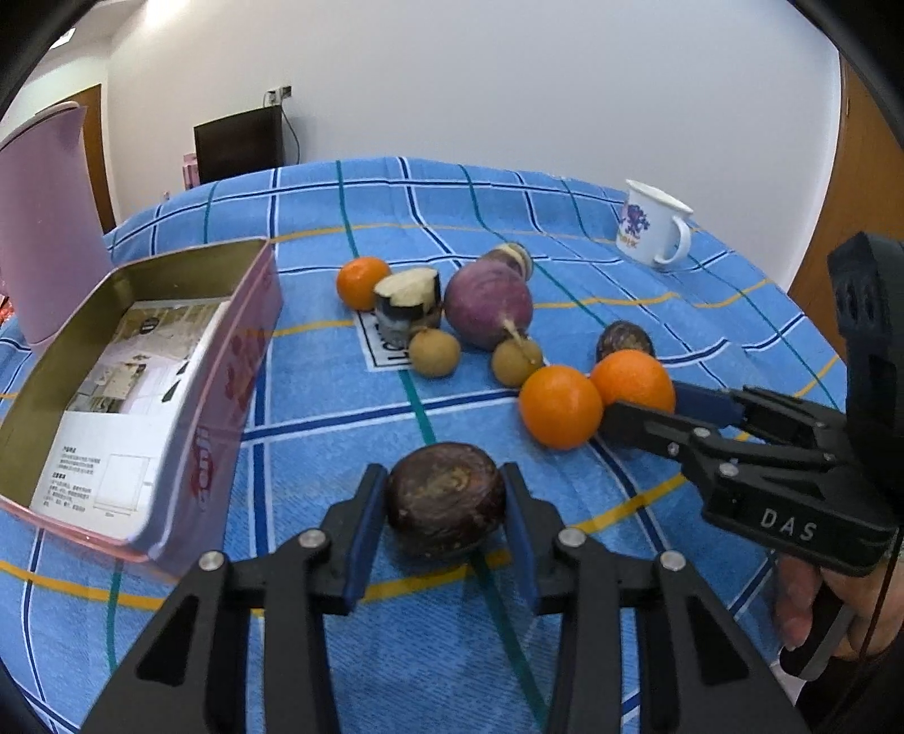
Input: relative to the dark brown-purple round fruit at (444, 493), is the white mug left or right in the picture?
Output: right
Input: Destination is the white mug. Moving the dark brown-purple round fruit at (444, 493) there: closer to the camera or farther from the camera?
Output: farther
Input: The white mug: which way does the blue plaid cloth at (447, 651) have to move to get there, right or left?
Output: right
